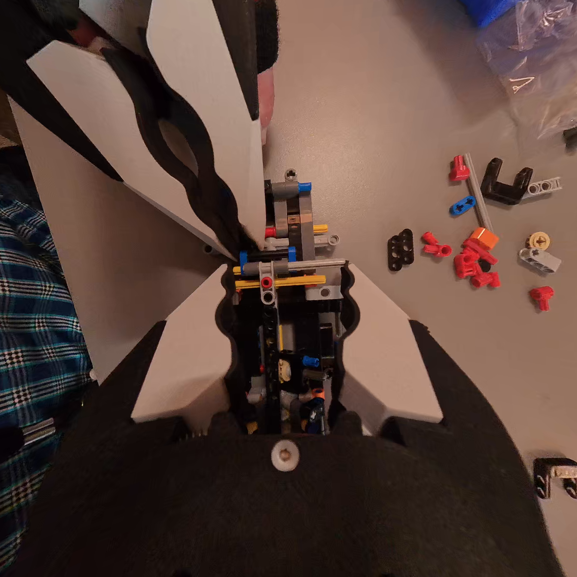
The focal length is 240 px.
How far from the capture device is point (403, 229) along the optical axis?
0.163 meters

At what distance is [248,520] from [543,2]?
0.986 feet

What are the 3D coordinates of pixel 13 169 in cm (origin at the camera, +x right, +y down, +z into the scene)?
(-28.9, -12.5, 25.4)

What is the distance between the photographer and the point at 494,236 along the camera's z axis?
0.512 feet

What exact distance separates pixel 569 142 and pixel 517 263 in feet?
0.279

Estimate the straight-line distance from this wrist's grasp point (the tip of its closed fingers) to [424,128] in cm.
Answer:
12.9

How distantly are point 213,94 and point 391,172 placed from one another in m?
0.122

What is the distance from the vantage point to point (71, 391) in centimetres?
15.4

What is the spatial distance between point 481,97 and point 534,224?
0.300 feet

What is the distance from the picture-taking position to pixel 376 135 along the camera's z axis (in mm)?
162

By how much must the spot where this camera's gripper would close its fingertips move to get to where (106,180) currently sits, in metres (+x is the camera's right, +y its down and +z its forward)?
(-0.124, -0.058, 0.012)

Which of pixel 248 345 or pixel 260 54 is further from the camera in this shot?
pixel 248 345

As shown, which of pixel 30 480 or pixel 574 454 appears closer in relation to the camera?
pixel 30 480

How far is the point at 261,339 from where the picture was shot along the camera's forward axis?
5.36 inches

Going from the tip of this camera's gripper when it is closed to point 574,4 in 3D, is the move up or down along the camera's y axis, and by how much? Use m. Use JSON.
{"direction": "up", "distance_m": 0.166}

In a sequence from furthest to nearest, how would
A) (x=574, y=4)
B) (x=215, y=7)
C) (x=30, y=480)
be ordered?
(x=574, y=4) → (x=30, y=480) → (x=215, y=7)

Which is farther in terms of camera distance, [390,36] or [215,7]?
[390,36]

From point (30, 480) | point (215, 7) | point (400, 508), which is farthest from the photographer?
point (30, 480)

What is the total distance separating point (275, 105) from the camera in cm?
16.2

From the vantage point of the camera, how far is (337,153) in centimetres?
16.3

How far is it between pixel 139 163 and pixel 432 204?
0.558 ft

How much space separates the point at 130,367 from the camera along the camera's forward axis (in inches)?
2.82

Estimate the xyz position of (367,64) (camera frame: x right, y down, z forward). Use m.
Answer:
(0.053, -0.149, 0.161)

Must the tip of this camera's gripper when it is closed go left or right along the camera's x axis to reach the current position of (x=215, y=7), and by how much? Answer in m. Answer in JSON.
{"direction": "left", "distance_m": 0.023}

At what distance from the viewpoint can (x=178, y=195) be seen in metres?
0.108

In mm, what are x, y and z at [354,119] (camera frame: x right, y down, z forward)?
(44, -113, 162)

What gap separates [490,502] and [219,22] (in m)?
0.143
